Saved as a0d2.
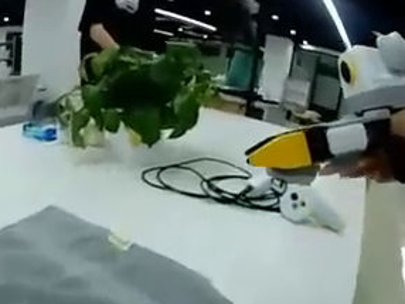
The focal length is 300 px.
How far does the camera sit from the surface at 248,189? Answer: In camera coordinates, the surface at 248,189 has a depth of 601 mm.
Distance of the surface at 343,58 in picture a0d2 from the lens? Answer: The scene depth at the surface at 343,58 in picture a0d2 is 269 mm.
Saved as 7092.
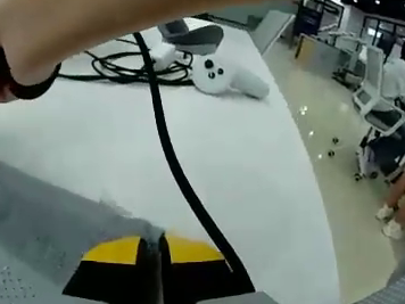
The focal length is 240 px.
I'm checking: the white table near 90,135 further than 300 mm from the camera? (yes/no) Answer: no
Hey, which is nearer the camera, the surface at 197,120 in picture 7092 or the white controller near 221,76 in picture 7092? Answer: Of the white controller near 221,76 in picture 7092 and the surface at 197,120 in picture 7092, the one nearer the lens is the surface at 197,120 in picture 7092.
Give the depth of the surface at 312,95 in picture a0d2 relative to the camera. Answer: Seen from the camera, the surface at 312,95 in picture a0d2 lies at a depth of 6056 mm.
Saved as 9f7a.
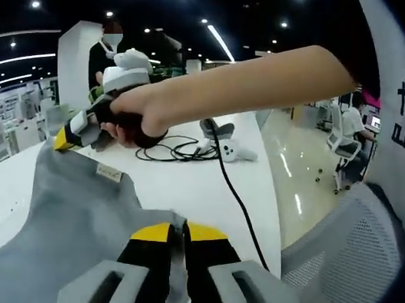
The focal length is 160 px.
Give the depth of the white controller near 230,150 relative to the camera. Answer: Relative to the camera, the white controller near 230,150 sits at a depth of 540 mm.
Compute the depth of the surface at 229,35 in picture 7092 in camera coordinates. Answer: The range from the camera to the surface at 229,35 in picture 7092 is 1044 mm.
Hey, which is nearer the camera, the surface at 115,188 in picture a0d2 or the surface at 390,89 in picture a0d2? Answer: Of the surface at 390,89 in picture a0d2 and the surface at 115,188 in picture a0d2, the one nearer the lens is the surface at 390,89 in picture a0d2.
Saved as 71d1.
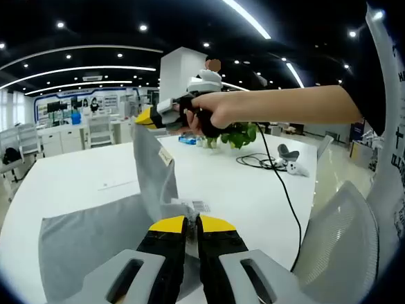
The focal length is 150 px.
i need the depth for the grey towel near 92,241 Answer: The distance from the camera to the grey towel near 92,241 comes out to 220 mm.
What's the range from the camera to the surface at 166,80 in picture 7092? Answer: The range from the camera to the surface at 166,80 in picture 7092 is 364 mm.
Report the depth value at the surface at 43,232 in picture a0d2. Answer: From the lens, the surface at 43,232 in picture a0d2 is about 380 mm away.
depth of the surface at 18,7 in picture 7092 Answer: The picture puts the surface at 18,7 in picture 7092 at a depth of 74 mm.
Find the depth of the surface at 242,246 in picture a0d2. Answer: The picture puts the surface at 242,246 in picture a0d2 at a depth of 434 mm.
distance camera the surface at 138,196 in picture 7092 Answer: The surface at 138,196 in picture 7092 lies at roughly 182 mm from the camera.
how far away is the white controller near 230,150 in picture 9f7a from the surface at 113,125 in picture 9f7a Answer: A string stretched from the surface at 113,125 in picture 9f7a to the white controller near 230,150 in picture 9f7a would measure 416 mm.
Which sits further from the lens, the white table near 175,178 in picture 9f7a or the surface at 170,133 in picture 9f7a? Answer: In terms of distance to the camera, between the surface at 170,133 in picture 9f7a and the white table near 175,178 in picture 9f7a the larger belongs to the surface at 170,133 in picture 9f7a.
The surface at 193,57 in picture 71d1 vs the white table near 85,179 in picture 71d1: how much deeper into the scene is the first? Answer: The depth of the surface at 193,57 in picture 71d1 exceeds that of the white table near 85,179 in picture 71d1 by 2740 mm.
